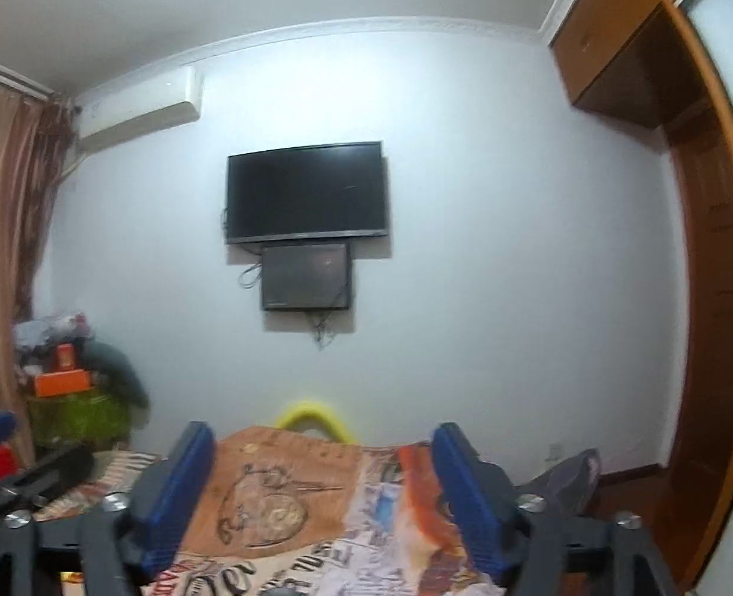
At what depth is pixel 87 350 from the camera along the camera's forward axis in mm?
1352

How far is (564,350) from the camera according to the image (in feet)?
5.149

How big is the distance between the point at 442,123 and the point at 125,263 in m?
1.776

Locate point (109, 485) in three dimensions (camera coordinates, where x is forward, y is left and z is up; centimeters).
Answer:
(87.0, 83.8, -60.9)

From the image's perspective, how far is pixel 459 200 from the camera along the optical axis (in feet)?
5.246

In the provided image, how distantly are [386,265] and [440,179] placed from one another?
0.474 meters

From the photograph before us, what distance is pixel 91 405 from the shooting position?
4.321 feet

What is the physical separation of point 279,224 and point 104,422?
51.21 inches

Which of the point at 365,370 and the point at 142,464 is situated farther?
the point at 365,370

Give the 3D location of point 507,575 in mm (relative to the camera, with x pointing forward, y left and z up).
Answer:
(64, -37, -64)

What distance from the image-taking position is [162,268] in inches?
65.01

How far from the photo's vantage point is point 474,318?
62.59 inches

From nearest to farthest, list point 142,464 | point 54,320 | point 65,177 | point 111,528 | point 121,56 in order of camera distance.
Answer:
point 111,528 → point 142,464 → point 54,320 → point 121,56 → point 65,177

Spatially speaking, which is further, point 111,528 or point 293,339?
point 293,339

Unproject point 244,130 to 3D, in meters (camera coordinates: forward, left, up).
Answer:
(1.651, 0.589, 0.867)

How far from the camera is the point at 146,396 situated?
1.609 metres

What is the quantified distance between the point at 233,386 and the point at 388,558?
4.270ft

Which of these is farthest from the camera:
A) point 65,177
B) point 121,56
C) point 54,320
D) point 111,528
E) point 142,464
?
point 65,177

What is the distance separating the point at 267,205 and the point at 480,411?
1347 millimetres

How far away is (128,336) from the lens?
64.68 inches

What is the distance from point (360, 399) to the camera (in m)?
1.609

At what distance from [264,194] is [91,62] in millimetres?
1574
